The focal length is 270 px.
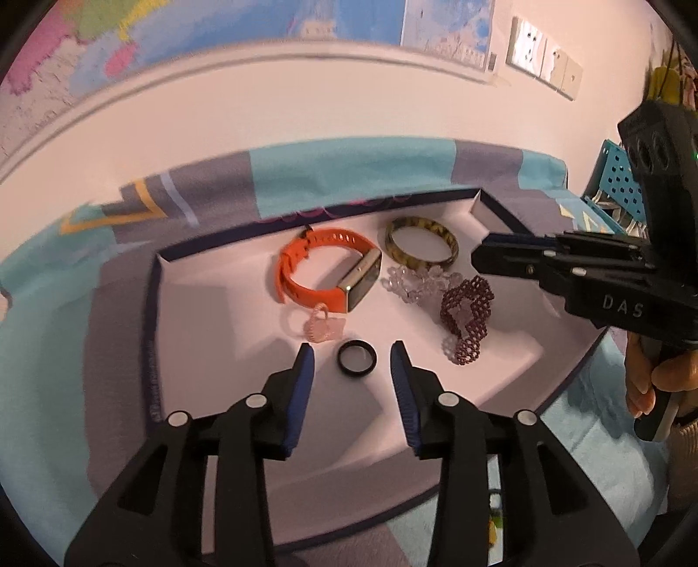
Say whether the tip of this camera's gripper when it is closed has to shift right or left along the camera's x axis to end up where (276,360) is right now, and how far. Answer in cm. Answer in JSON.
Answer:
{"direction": "left", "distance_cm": 4.2}

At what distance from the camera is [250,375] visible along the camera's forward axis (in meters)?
0.135

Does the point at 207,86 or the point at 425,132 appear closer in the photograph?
the point at 207,86

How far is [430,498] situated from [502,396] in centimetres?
8.5

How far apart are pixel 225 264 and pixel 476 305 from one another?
0.585ft

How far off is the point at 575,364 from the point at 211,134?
14.80 inches

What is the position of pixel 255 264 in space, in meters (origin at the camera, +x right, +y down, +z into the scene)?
(-0.069, -0.013, 0.187)

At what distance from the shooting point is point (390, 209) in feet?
0.708

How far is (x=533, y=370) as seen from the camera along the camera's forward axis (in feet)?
0.481

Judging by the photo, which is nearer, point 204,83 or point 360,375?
point 360,375

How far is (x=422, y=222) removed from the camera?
0.230 metres

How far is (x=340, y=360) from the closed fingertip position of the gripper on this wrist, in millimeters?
16

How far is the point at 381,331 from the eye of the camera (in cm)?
16.1

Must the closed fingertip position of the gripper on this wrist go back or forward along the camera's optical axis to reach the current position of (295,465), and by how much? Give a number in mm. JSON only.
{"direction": "back", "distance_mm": 24}

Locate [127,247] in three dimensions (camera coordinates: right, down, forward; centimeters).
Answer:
(-23.9, -3.7, 21.2)

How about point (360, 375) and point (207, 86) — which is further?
point (207, 86)

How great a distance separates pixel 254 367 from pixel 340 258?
0.100 m

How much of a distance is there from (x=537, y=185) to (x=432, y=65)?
0.331 m

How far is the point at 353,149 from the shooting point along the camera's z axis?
262 millimetres

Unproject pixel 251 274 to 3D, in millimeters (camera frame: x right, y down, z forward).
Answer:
(-70, -5, 181)

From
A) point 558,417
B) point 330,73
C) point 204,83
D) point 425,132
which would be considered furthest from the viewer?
point 425,132

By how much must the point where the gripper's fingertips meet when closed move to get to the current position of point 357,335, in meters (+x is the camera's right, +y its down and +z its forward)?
(0.004, -0.003, 0.027)

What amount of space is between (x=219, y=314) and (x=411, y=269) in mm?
135

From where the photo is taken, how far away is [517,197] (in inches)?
11.74

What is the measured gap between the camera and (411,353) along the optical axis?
153 millimetres

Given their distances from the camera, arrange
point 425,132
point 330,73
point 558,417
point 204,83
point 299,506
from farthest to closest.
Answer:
point 425,132 → point 330,73 → point 204,83 → point 558,417 → point 299,506

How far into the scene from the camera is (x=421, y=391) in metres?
0.083
